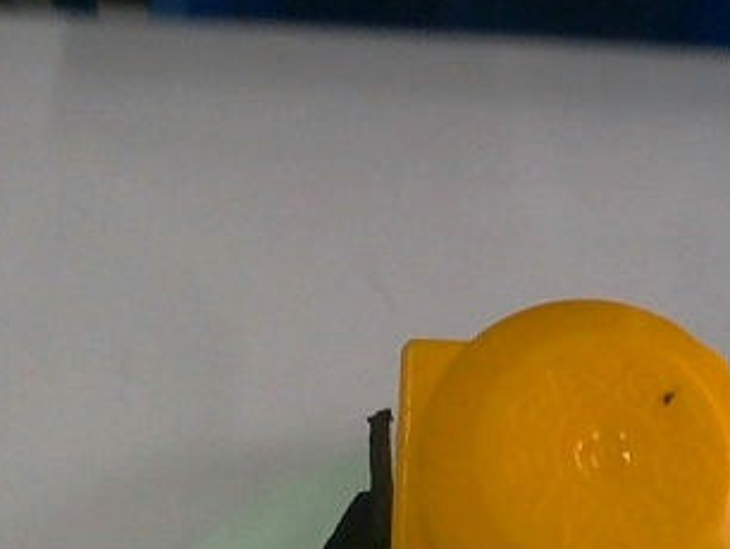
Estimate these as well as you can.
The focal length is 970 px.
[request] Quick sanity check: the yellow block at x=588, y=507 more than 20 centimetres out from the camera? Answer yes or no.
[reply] no
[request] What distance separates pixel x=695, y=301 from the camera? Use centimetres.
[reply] Close to 27.5 centimetres.
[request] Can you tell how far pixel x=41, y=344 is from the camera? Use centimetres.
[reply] Close to 26.8 centimetres.
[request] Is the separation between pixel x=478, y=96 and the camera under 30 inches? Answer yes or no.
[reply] yes
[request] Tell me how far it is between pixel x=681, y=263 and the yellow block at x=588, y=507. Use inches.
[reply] The distance is about 9.1 inches.
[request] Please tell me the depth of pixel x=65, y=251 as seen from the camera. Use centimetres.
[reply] The depth is 28.7 centimetres.
